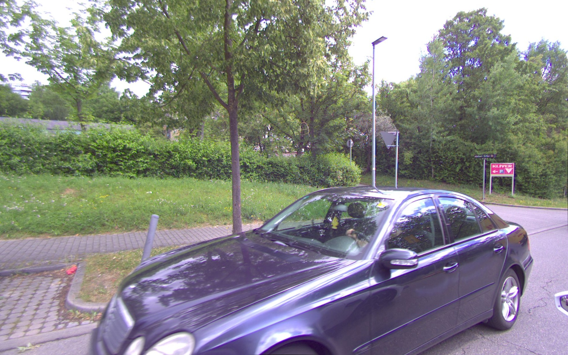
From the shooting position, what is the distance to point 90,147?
920cm

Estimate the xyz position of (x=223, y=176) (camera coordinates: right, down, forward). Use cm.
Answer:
(-253, -12, 1172)

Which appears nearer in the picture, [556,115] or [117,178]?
[117,178]

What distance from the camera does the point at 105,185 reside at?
27.5 feet

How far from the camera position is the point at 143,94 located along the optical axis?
4.41 metres

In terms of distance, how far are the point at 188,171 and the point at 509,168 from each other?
62.6 ft

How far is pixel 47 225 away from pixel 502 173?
23.8 metres

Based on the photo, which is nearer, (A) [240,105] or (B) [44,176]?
(A) [240,105]

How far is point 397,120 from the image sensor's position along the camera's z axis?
973 inches

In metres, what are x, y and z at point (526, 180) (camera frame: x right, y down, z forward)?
(15.75, 0.02, 19.10)

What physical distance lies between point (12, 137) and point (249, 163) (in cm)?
737

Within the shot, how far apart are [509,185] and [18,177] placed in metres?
23.7

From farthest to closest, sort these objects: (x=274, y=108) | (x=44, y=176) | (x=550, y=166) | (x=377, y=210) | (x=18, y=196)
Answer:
(x=550, y=166), (x=44, y=176), (x=18, y=196), (x=274, y=108), (x=377, y=210)

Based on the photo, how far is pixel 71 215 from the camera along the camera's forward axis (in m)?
6.46

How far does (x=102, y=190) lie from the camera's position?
7900 mm

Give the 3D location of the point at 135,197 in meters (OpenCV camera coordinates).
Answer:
(-4.06, 0.45, 7.82)

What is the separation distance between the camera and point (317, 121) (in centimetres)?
1385

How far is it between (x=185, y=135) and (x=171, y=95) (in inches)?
258

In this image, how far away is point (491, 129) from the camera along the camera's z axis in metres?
20.0

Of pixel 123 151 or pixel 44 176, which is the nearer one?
pixel 44 176

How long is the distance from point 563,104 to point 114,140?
32.6 metres

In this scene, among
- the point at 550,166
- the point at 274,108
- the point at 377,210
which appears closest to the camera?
the point at 377,210

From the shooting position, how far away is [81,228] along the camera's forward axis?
6234 mm
